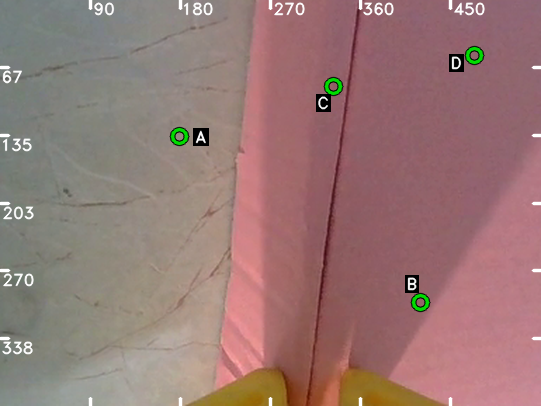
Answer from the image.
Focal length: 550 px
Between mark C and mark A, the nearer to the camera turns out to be mark C.
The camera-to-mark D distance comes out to 8.3 cm.
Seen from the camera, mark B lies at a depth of 9.3 cm.
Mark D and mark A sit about 5.1 cm from each other.
